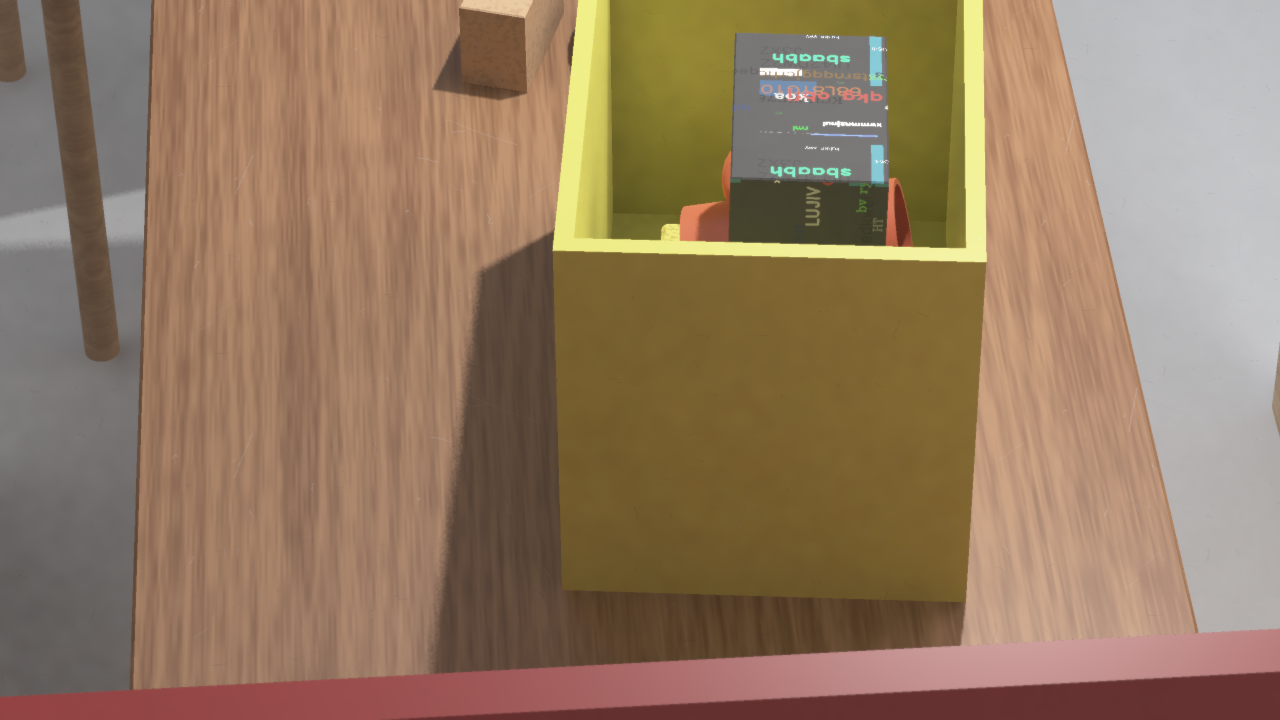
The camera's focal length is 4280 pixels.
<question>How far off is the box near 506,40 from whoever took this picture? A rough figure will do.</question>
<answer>roughly 240 cm</answer>
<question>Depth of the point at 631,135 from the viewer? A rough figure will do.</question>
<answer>roughly 230 cm</answer>
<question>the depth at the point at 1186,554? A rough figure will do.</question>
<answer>roughly 322 cm</answer>
